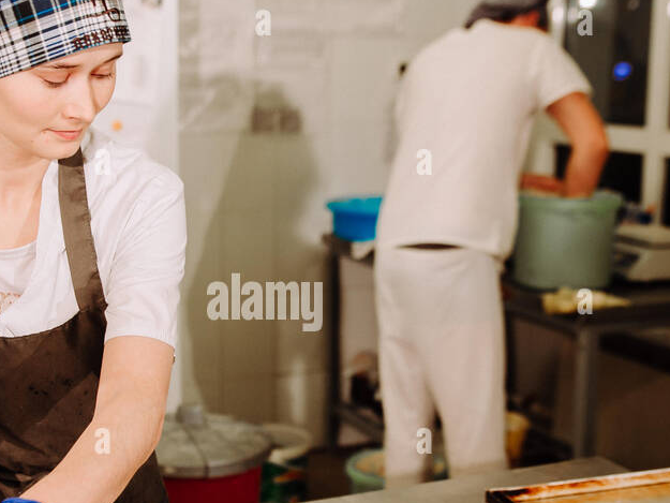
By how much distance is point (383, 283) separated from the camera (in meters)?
3.28

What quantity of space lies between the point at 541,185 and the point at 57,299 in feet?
7.76

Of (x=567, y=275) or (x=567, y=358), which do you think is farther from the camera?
(x=567, y=358)

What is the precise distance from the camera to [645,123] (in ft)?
14.1

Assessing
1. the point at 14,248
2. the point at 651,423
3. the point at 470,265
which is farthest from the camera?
the point at 651,423

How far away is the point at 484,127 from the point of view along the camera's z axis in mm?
3136

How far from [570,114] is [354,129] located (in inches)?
48.7

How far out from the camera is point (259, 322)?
426cm

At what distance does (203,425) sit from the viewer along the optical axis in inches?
115

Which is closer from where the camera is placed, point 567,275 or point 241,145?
point 567,275

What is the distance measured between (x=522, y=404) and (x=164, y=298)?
292 cm

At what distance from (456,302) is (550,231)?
1.36ft

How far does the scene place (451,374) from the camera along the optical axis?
3.16 meters

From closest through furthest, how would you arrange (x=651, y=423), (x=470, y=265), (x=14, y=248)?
(x=14, y=248) → (x=470, y=265) → (x=651, y=423)

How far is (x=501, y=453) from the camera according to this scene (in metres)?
3.19

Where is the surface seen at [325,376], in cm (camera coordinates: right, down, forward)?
(-4, 53, 438)

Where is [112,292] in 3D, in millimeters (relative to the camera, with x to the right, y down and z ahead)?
(-332, 60, 1540)

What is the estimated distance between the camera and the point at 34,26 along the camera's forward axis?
4.45 ft

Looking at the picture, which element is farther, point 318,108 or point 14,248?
point 318,108

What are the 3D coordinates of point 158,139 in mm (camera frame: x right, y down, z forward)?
(-507, -317, 3008)

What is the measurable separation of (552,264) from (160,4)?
1425 mm

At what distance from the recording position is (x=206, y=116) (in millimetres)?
4021

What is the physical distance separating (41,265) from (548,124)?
345cm
